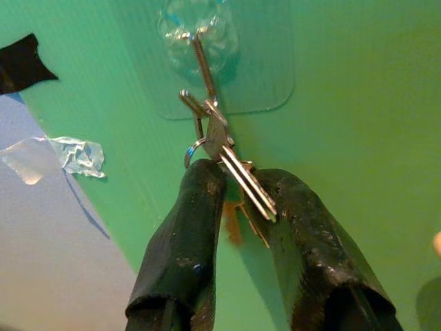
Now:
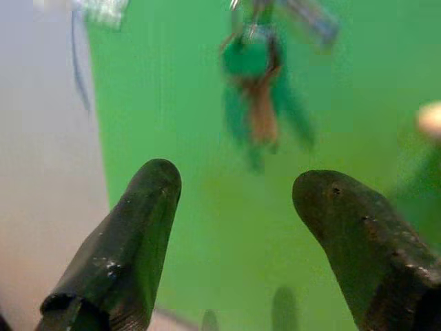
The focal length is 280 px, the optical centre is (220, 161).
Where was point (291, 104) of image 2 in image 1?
hidden
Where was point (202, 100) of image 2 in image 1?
hidden
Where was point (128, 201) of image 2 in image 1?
on the gripper
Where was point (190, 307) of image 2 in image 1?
out of view
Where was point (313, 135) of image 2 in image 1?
hidden
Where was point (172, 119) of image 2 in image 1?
hidden
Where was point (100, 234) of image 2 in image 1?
on the gripper
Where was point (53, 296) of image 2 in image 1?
on the gripper
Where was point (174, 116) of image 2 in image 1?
hidden
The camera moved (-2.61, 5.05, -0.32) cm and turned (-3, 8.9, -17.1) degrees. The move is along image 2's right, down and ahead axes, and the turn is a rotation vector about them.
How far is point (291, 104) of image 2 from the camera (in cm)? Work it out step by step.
Same point in image 1: hidden, so can't triangulate
Estimated depth: about 13.3 cm
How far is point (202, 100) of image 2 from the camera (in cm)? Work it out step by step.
Same point in image 1: hidden, so can't triangulate
Estimated depth: about 14.9 cm
